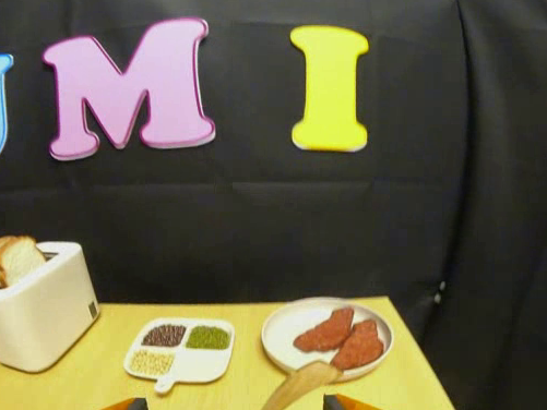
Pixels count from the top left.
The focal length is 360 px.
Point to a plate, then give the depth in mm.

(284, 333), 514 mm

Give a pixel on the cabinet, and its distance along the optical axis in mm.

This photo doesn't show any cabinet.

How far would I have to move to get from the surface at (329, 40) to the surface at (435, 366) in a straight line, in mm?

1003 mm

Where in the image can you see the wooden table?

(58, 390)

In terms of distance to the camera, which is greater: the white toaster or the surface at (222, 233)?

the surface at (222, 233)

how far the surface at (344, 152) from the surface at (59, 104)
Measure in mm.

611 mm

